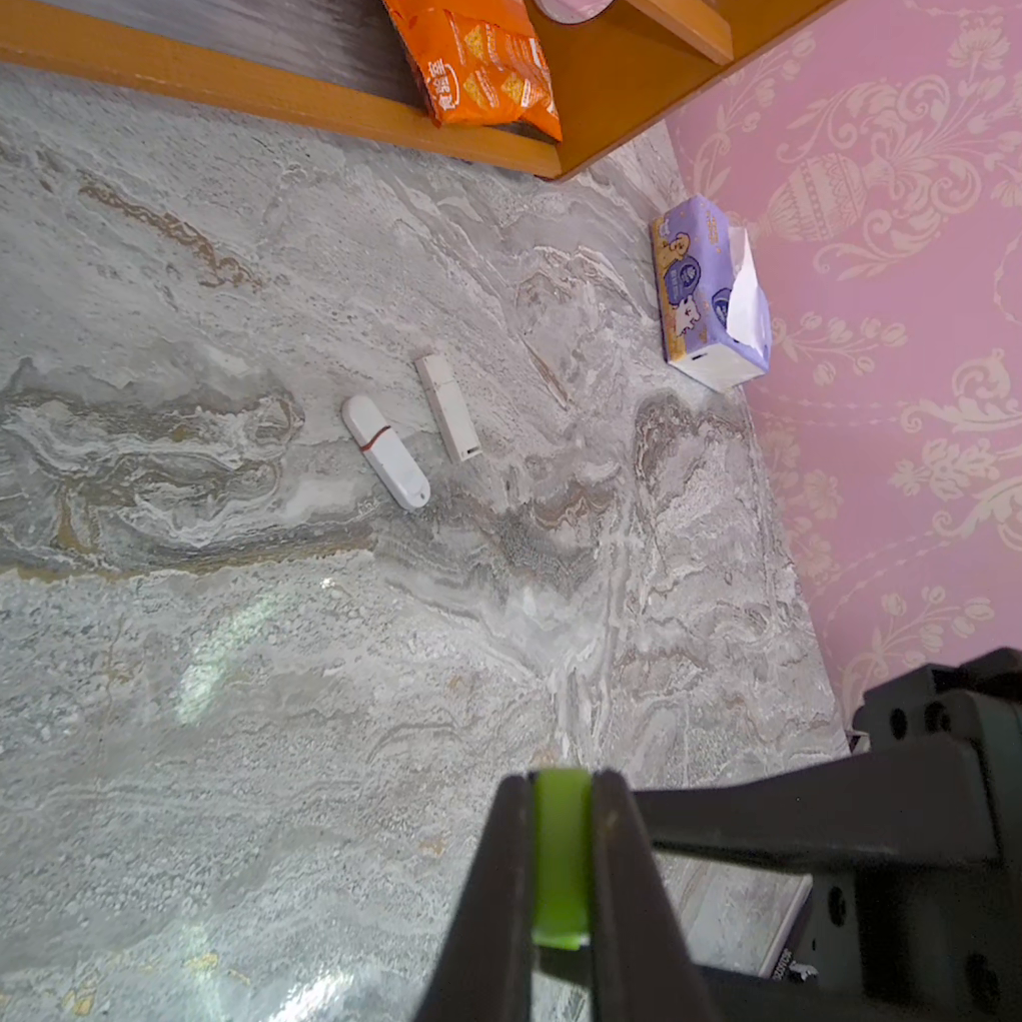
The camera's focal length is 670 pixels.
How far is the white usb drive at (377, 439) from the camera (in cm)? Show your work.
Real size ≈ 5.8 cm
Endpoints: (349, 399), (422, 505)
Apparent size = √((422 − 349)² + (505 − 399)²) = 129 px
Distance from the camera = focal length × real size ÷ apparent size = 670 × 5.8 ÷ 129 = 30.1 cm
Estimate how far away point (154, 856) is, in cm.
21.6
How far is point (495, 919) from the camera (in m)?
0.07
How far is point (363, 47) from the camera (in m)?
0.36
